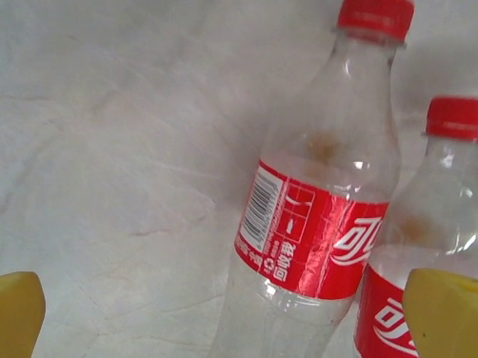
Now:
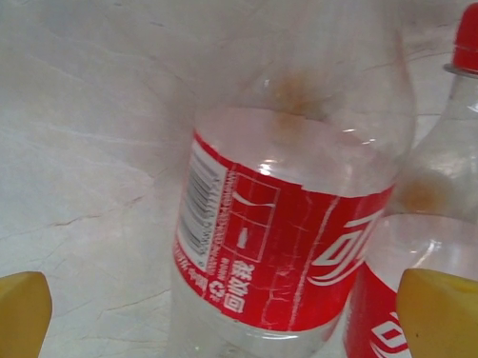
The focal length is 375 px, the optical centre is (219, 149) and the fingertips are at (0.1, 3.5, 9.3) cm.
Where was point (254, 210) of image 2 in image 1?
[298, 207]
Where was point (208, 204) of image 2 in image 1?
[268, 204]
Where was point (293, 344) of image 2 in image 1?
[318, 310]
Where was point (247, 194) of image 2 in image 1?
[294, 197]
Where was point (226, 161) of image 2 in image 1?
[282, 176]
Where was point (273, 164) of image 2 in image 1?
[312, 178]
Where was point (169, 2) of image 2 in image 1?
[242, 82]
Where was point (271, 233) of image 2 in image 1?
[309, 222]
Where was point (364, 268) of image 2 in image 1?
[368, 269]
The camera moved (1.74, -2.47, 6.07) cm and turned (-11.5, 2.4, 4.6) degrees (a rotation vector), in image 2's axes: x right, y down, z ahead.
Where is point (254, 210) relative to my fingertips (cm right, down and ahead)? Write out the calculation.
In image 1: (298, 207)
Lens distortion: small
With the camera's turn undone = (298, 207) rotated by (11.5, -2.4, -4.6) degrees = (282, 125)
Shift in y = 125 − 210 = -85 px
Pixels from centre = 125 − 149 = -24 px
Depth = (focal length × move down − pixels from centre × move ahead) ÷ shift = (375 × (-2.47) − (-24) × 6.07) ÷ (-85) = (-926.25 − (-145.68)) ÷ (-85) = -780.57 ÷ (-85) = 9.2 cm
Right of the camera = (x − centre x) × depth ÷ focal length = (254 − 219) × 9.2 ÷ 375 = 0.9 cm
Down from the camera = (y − centre y) × depth ÷ focal length = (210 − 149) × 9.2 ÷ 375 = 1.5 cm
From the fingertips = (right, down, depth) − fingertips = (0.9, 1.5, 9.2) − (0.1, 3.5, 9.3) = (0.8, -2.0, -0.1) cm
Between the fingers? no
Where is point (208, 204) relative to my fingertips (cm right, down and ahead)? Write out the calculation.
In image 1: (268, 204)
Lens distortion: small
With the camera's turn undone = (268, 204) rotated by (11.5, -2.4, -4.6) degrees = (253, 125)
Shift in y = 125 − 204 = -79 px
Pixels from centre = 125 − 149 = -24 px
Depth = (focal length × move down − pixels from centre × move ahead) ÷ shift = (375 × (-2.47) − (-24) × 6.07) ÷ (-79) = (-926.25 − (-145.68)) ÷ (-79) = -780.57 ÷ (-79) = 9.9 cm
Right of the camera = (x − centre x) × depth ÷ focal length = (208 − 219) × 9.9 ÷ 375 = -0.3 cm
Down from the camera = (y − centre y) × depth ÷ focal length = (204 − 149) × 9.9 ÷ 375 = 1.5 cm
From the fingertips = (right, down, depth) − fingertips = (-0.3, 1.5, 9.9) − (0.1, 3.5, 9.3) = (-0.4, -2.0, 0.6) cm
Between the fingers? maybe
